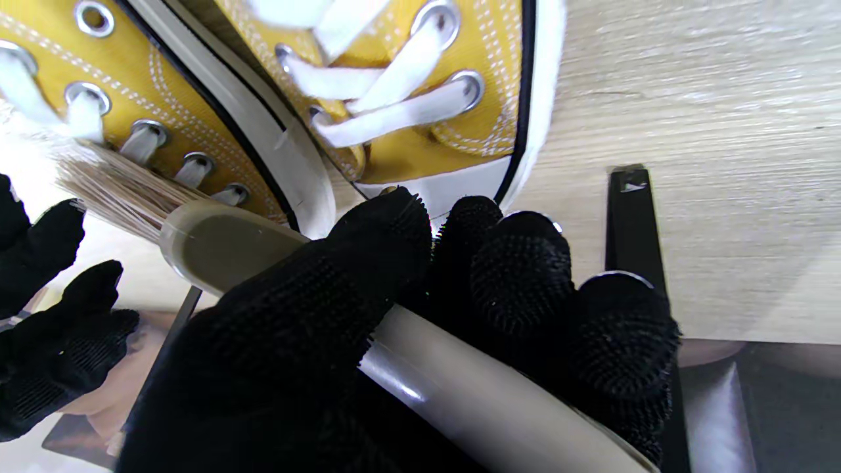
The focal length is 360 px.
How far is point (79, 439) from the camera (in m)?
0.473
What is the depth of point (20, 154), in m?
0.250
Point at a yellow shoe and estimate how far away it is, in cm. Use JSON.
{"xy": [112, 74], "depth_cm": 10.6}
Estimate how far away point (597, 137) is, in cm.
14.6
